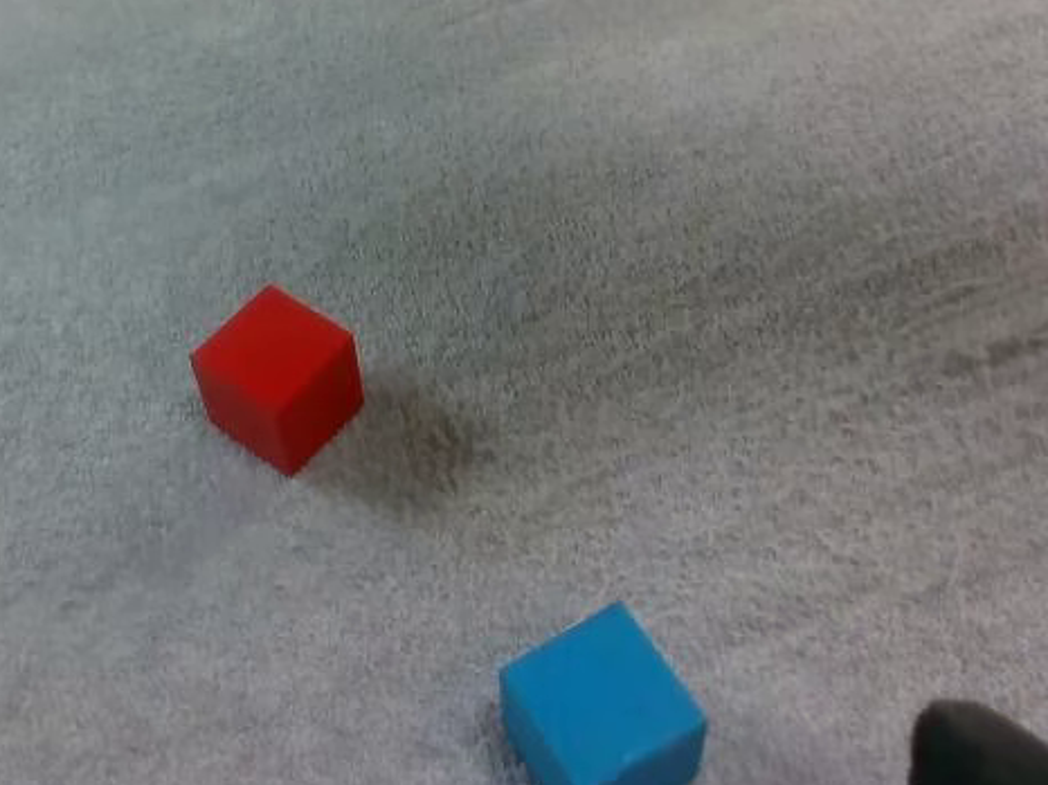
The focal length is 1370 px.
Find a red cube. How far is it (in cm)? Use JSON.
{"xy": [277, 379], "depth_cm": 39.9}
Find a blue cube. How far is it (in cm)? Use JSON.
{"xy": [599, 718], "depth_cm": 33.2}
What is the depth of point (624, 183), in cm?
47.4
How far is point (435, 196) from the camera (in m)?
0.477
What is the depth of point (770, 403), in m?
0.421
